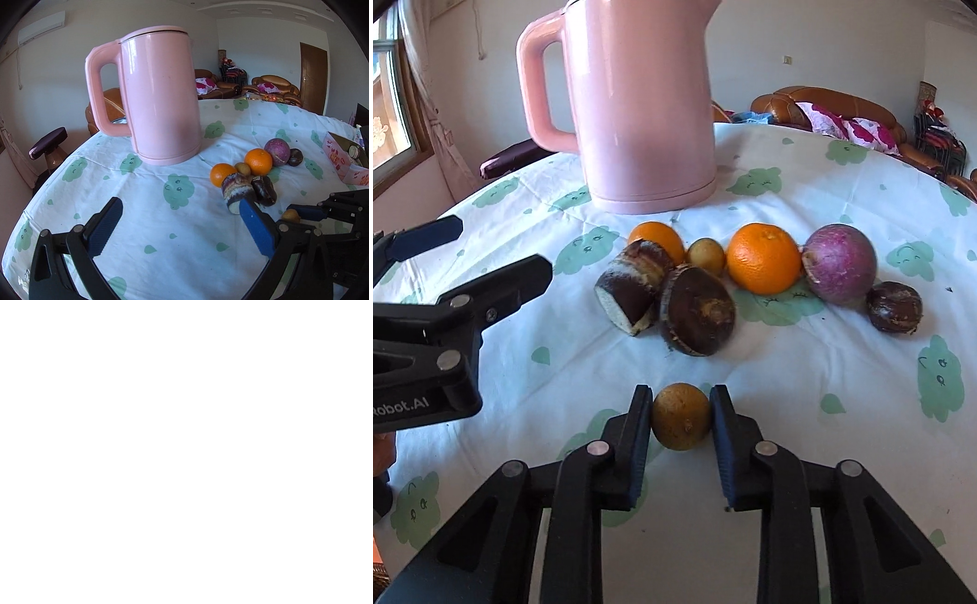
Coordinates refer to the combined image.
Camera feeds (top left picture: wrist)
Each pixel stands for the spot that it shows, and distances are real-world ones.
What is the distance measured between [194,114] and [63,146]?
2.277 metres

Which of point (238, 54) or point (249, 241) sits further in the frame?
point (238, 54)

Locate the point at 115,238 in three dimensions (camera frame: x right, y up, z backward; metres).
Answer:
(-0.079, -0.098, -0.138)

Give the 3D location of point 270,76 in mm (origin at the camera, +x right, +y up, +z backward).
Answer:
(2419, 2157, -2719)

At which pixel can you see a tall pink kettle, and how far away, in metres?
(159,101), 0.192 metres

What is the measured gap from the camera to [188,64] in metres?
0.186

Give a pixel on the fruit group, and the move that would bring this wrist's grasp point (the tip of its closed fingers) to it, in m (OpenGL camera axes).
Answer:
(249, 170), offset (0.102, 0.016, -0.060)

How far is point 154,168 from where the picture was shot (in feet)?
0.807

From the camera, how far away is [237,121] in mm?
322

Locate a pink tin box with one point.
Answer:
[346,161]

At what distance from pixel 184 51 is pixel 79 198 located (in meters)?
0.286

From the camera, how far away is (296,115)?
289 millimetres

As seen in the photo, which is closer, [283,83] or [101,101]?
[101,101]

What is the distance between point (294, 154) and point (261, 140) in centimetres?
9.3

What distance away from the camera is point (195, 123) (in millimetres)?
246

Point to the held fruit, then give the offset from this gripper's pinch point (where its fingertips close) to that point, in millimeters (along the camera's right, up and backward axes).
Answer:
(289,215), offset (124, -30, 18)

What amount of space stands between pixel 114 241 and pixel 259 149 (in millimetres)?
243

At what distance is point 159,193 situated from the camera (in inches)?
7.68

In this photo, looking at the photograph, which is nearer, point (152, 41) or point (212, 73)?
point (152, 41)

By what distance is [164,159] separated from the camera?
0.243 m

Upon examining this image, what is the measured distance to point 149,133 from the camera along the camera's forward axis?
0.221 metres
